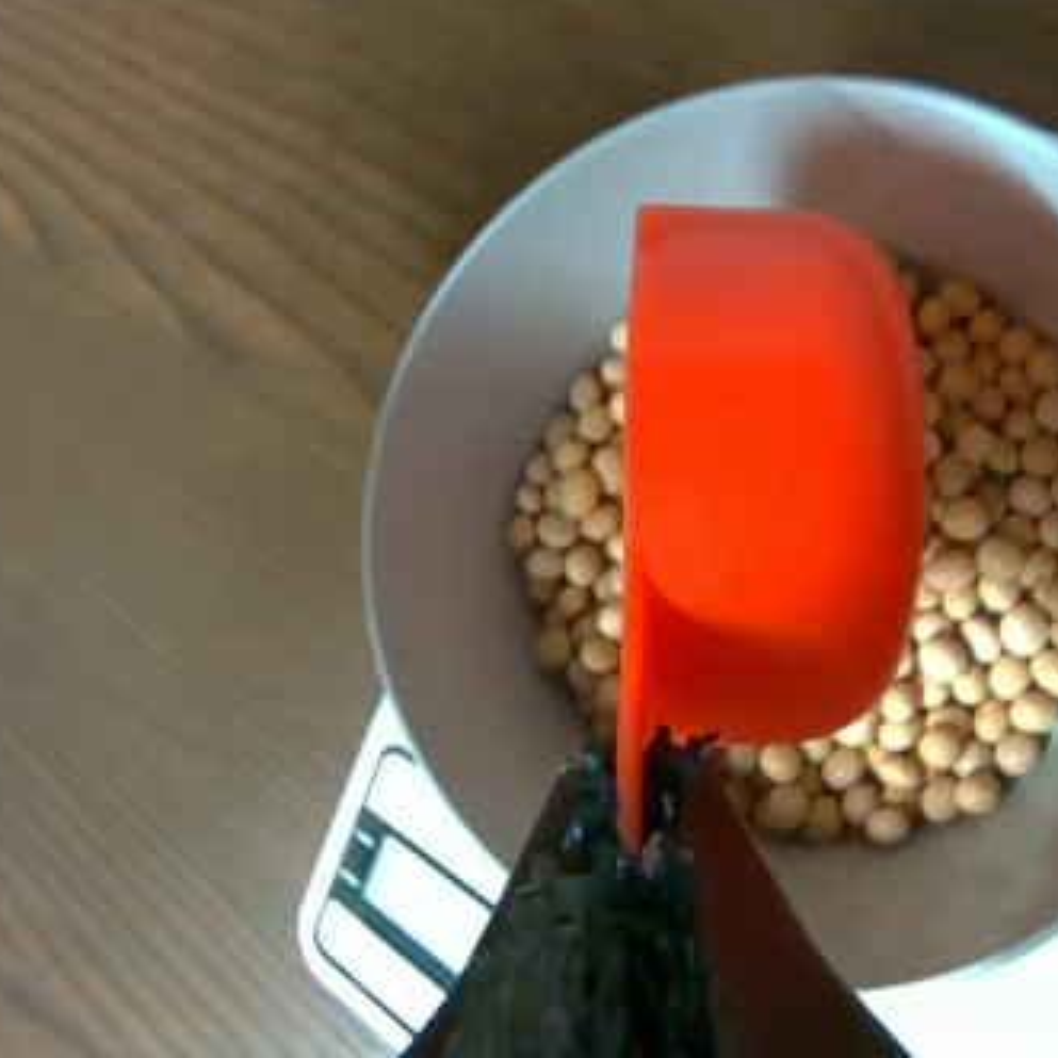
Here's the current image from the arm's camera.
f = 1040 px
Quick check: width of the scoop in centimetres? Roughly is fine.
3 centimetres
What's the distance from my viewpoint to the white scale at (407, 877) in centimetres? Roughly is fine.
22 centimetres
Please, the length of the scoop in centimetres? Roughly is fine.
5 centimetres
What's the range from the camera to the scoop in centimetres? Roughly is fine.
10 centimetres
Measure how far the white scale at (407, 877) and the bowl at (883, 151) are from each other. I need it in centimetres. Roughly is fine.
17 centimetres
